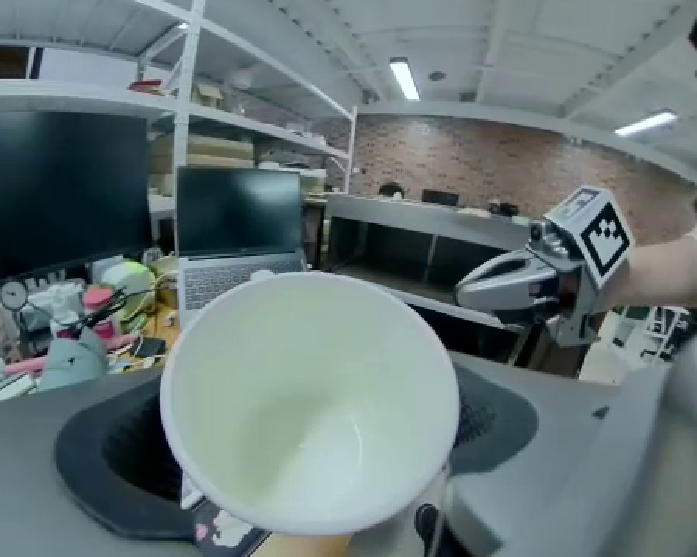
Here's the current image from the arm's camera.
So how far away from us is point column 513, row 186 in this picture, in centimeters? 321.9 centimeters.
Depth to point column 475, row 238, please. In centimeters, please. Estimated at 64.9 centimeters.
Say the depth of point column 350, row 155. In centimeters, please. Around 226.4 centimeters.
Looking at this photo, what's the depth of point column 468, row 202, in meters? It's roughly 3.552 meters from the lens.
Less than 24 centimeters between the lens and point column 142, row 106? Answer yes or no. no
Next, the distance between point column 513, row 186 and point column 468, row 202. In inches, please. 30.2 inches
